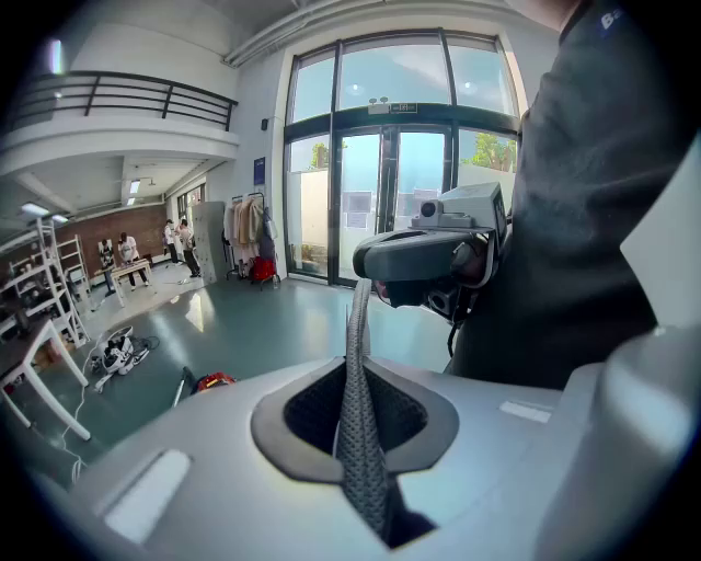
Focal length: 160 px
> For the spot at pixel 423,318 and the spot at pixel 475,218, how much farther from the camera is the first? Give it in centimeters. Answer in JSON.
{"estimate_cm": 178.4}
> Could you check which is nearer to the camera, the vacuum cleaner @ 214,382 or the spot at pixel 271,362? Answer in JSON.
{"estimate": "vacuum cleaner @ 214,382"}
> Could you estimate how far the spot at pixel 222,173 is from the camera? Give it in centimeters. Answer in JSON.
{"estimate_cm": 252.0}
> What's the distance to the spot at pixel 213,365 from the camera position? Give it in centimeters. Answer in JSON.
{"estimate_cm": 106.6}
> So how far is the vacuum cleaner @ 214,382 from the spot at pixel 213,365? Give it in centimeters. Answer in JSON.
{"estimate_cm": 75.1}
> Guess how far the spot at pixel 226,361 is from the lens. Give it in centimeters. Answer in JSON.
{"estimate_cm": 114.7}
